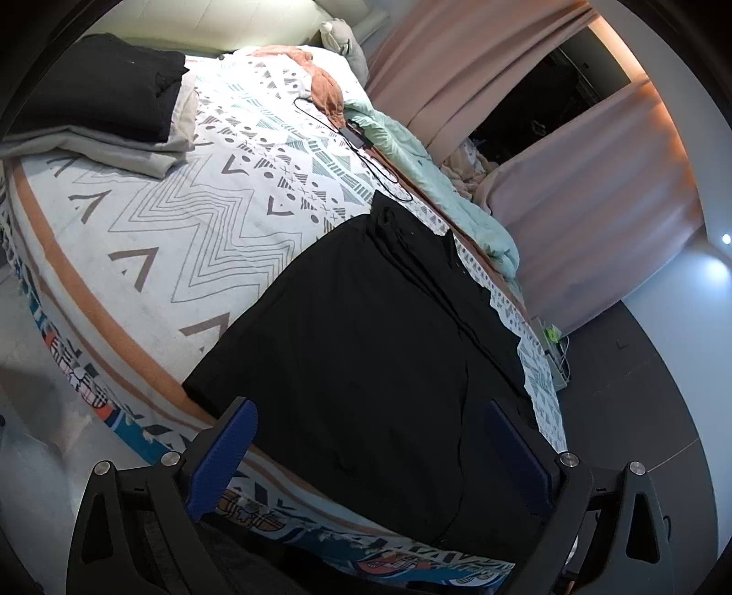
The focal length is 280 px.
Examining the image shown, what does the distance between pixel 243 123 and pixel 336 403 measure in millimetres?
494

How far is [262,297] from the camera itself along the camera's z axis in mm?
210

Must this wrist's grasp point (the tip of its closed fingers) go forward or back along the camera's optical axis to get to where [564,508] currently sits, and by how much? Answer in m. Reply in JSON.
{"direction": "back", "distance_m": 0.086}

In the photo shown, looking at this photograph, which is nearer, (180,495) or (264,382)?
(180,495)

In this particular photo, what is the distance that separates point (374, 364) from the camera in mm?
263

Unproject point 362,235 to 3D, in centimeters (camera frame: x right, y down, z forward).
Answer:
(-0.9, -12.0, 40.4)

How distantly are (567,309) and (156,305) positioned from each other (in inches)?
86.67

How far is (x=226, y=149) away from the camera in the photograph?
285 mm

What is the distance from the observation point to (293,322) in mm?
218

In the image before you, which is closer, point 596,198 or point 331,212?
point 331,212

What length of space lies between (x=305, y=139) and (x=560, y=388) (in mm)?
2033

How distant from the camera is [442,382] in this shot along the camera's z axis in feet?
1.10

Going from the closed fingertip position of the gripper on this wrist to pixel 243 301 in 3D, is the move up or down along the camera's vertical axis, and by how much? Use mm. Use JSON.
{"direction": "up", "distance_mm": 47}

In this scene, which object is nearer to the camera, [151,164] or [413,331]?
[151,164]

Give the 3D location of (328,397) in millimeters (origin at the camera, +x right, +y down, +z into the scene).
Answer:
(-30, 60, 204)

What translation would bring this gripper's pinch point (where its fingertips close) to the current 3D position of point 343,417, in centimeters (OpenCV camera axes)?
(-1.9, 4.2, 7.4)

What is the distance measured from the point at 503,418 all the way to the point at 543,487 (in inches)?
1.38

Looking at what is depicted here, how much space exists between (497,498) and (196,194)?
0.50m

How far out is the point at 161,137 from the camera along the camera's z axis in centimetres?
17.5

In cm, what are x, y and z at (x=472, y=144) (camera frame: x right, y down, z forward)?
(62.0, -102.7, 136.0)

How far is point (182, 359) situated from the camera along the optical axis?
0.487 ft

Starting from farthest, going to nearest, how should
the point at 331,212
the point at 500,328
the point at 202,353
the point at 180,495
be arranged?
the point at 500,328 > the point at 331,212 > the point at 202,353 > the point at 180,495

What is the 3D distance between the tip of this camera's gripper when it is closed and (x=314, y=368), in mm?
89

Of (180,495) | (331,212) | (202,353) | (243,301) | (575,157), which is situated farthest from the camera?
(575,157)

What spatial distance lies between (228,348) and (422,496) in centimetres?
20.6

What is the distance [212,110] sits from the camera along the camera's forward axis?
32.6cm

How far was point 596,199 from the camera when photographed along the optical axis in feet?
4.05
